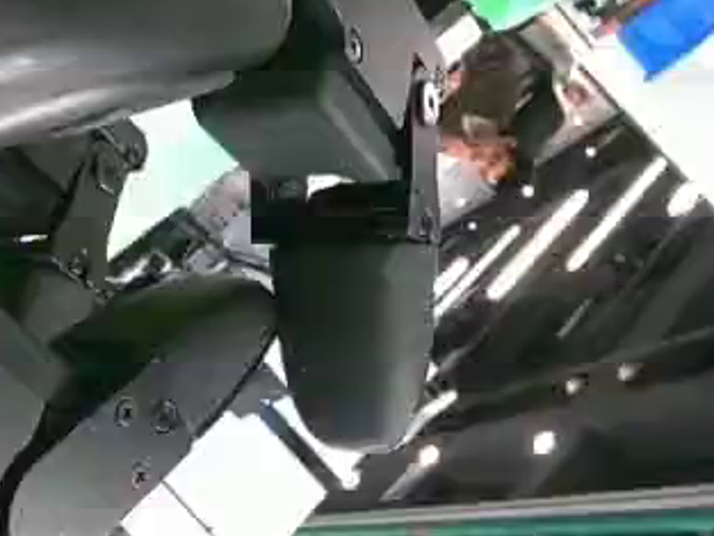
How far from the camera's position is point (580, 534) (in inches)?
178.88

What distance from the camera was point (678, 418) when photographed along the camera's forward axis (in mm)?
4857

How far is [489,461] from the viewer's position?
5799 mm

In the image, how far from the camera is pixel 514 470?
5687 millimetres

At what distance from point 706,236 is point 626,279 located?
761 mm

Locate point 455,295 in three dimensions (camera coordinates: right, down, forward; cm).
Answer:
(72.0, 20.9, 675.6)

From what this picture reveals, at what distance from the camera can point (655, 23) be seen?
1078mm

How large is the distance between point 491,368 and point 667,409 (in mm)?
1944

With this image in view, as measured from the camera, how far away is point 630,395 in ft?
16.736

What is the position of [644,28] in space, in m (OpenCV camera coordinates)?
(0.339, -0.284, 1.089)

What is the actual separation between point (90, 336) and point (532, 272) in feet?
22.233

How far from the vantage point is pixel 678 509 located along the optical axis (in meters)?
3.993

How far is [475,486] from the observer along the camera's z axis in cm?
585.3

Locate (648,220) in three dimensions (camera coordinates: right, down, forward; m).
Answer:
(2.056, -0.336, 6.486)

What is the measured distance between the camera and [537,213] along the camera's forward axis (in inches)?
268.75
